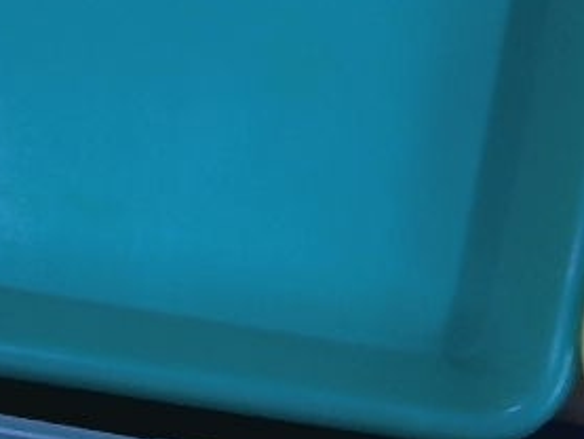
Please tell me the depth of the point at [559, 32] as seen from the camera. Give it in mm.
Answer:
286 mm
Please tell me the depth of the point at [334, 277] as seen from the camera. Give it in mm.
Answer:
297 mm
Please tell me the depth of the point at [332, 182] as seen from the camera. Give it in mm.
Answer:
294 mm
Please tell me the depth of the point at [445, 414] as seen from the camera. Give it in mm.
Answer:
282 mm
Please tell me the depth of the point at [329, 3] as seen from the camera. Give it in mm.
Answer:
287 mm
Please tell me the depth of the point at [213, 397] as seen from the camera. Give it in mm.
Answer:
275 mm
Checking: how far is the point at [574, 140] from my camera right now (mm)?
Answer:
280 mm
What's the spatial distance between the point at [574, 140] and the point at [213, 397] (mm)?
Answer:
126 mm
